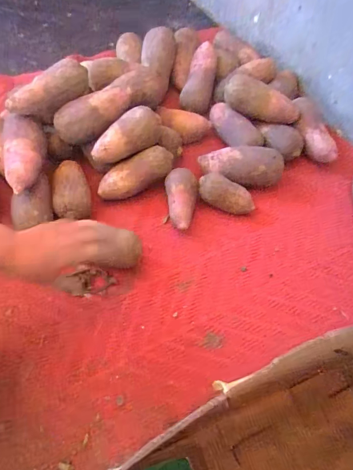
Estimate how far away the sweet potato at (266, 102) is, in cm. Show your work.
Edges: (227, 81), (297, 121)
Physical size ≈ 17.4 cm
Size in the image = √((297 - 227)² + (121 - 81)²) = 81 px
Focal length ≈ 350 px
Distance = focal length × physical size / size in the image = 350 × 17.4 / 81 = 75.2 cm
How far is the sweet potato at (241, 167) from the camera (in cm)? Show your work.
Edges: (197, 161), (284, 165)
Physical size ≈ 17.9 cm
Size in the image = √((284 - 197)² + (165 - 161)²) = 87 px
Distance = focal length × physical size / size in the image = 350 × 17.9 / 87 = 72.0 cm
